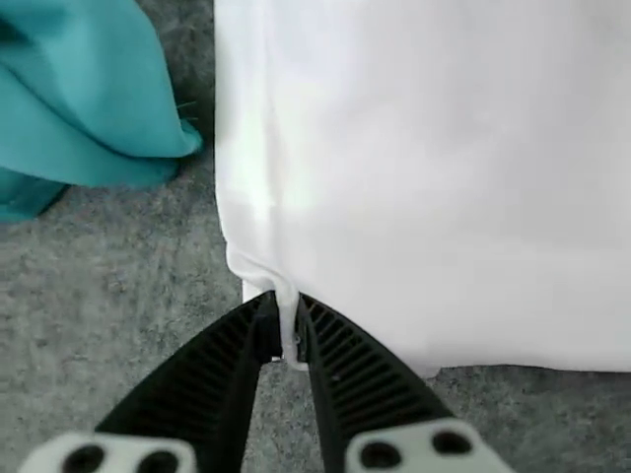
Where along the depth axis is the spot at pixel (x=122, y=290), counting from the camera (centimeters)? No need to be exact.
Seen from the camera, the spot at pixel (x=122, y=290) lies at a depth of 17 centimeters.
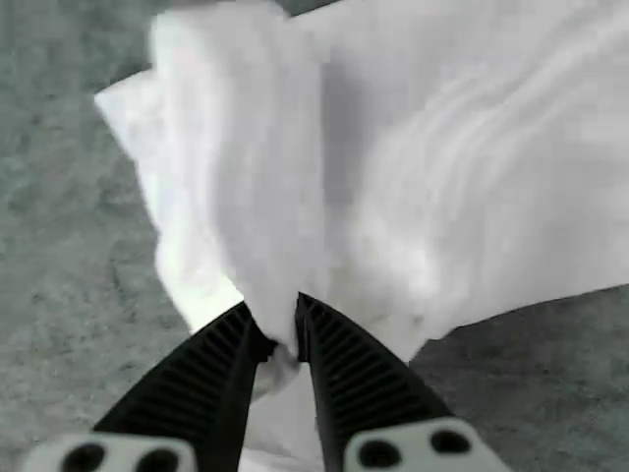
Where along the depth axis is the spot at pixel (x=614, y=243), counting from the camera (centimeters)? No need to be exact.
Seen from the camera, the spot at pixel (x=614, y=243) lies at a depth of 15 centimeters.
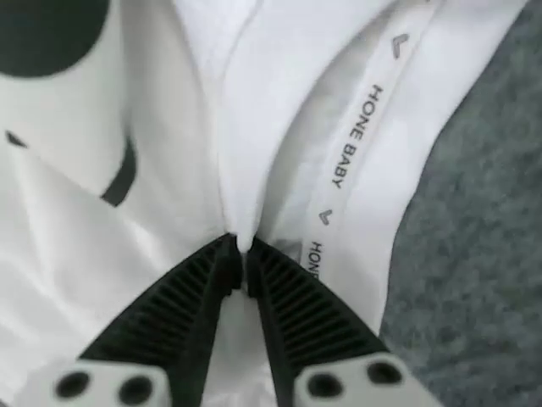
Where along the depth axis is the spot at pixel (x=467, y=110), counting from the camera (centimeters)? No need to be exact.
Seen from the camera, the spot at pixel (x=467, y=110) lies at a depth of 10 centimeters.
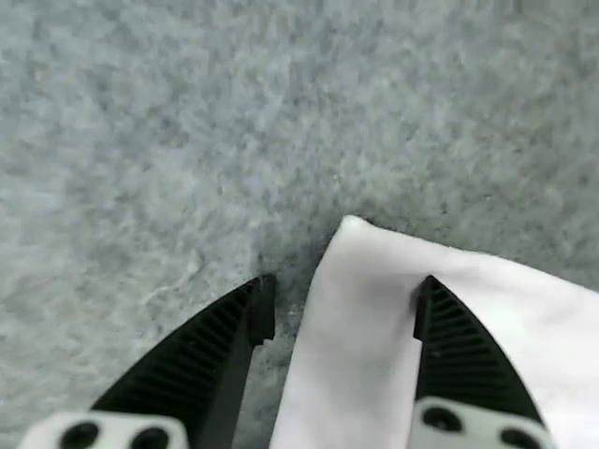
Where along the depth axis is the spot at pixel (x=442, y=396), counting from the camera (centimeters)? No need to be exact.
Seen from the camera, the spot at pixel (x=442, y=396) lies at a depth of 8 centimeters.
